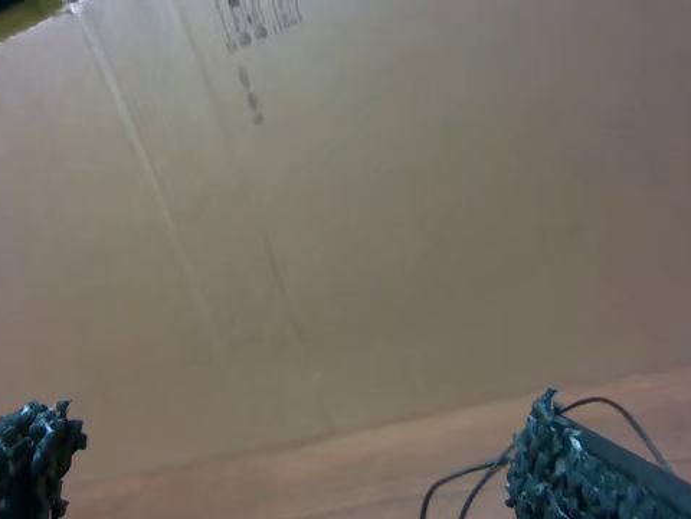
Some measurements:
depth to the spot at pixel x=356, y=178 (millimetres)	661
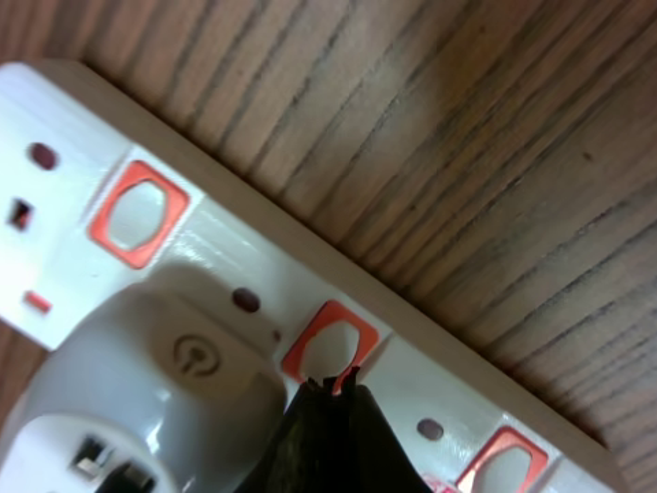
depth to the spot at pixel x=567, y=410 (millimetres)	125
